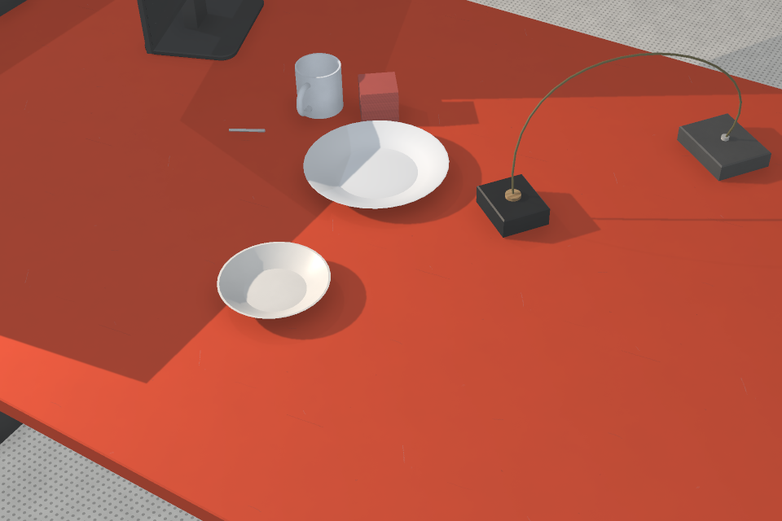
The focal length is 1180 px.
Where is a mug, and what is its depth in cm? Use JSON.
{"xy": [318, 85], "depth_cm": 189.6}
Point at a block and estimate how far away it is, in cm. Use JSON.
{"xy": [378, 97], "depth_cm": 188.7}
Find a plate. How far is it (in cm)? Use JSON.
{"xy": [375, 164], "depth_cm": 183.7}
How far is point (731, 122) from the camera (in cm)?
185.6
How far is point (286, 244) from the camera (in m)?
1.670
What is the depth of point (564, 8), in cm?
399.8
